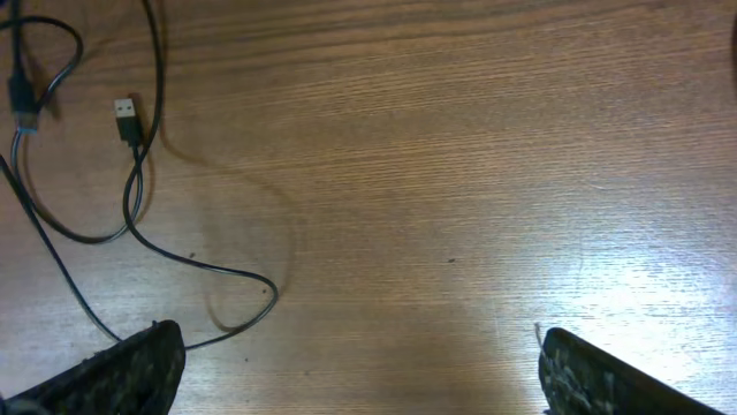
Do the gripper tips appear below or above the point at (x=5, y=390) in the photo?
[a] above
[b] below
a
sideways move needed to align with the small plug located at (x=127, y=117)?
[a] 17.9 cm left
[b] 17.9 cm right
a
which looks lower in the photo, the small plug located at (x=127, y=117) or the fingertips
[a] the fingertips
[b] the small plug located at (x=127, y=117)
a
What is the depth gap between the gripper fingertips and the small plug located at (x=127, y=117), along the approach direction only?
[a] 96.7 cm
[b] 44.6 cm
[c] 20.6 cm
c
